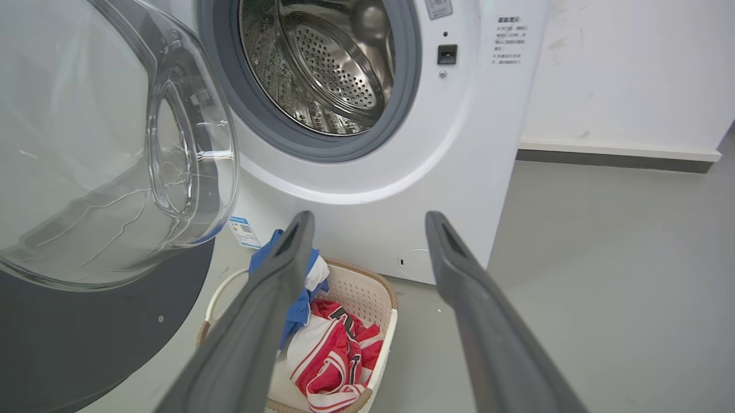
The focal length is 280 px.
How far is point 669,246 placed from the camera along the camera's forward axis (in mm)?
641

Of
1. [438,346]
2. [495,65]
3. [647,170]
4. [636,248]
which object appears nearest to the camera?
[495,65]

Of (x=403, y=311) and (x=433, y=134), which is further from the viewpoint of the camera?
(x=403, y=311)

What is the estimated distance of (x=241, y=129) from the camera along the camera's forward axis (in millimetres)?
519

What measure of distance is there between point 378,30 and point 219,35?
0.392 meters

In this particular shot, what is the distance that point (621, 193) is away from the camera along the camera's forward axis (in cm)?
79.5

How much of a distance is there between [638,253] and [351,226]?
683 mm

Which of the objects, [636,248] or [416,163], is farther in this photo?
[636,248]

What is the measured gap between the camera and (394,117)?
16.07 inches

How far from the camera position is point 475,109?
0.348 m

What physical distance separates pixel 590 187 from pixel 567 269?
352mm

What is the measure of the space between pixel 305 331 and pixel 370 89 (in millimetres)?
622

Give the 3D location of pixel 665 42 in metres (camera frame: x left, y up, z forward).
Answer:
(-0.768, 0.411, 0.671)

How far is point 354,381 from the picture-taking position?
421 mm

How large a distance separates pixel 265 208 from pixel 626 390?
2.437 feet

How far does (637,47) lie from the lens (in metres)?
0.697

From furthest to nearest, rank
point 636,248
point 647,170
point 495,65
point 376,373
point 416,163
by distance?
point 647,170
point 636,248
point 416,163
point 376,373
point 495,65

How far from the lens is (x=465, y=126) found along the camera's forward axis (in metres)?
0.365

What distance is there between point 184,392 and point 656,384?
2.335ft

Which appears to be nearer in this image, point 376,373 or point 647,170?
point 376,373

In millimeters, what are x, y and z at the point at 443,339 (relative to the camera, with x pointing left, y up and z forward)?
(-156, -268, 553)

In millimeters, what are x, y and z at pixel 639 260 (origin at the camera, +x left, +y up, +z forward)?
(-637, -133, 627)

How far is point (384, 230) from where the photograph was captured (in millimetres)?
543
